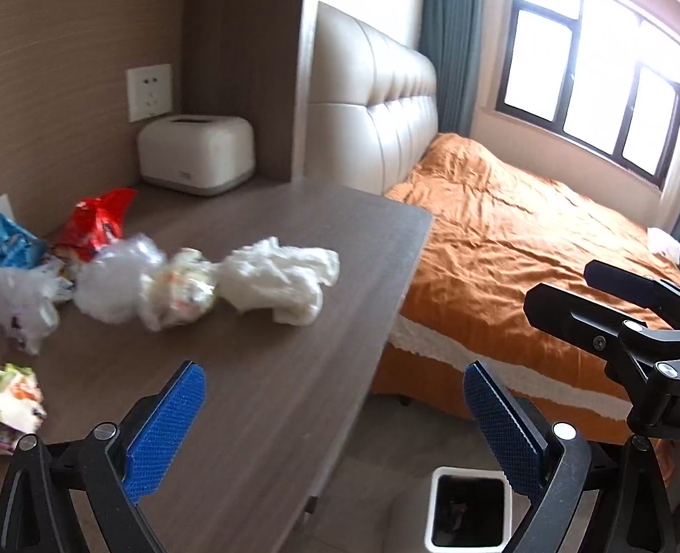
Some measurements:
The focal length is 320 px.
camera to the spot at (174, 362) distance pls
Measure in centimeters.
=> about 18.7 centimeters
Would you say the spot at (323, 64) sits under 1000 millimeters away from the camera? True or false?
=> true
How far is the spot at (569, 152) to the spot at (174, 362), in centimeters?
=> about 258.7 centimeters
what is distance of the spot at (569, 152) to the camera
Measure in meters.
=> about 1.762 meters
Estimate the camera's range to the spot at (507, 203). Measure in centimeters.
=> about 124.5 centimeters
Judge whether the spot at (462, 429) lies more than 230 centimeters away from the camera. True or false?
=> false
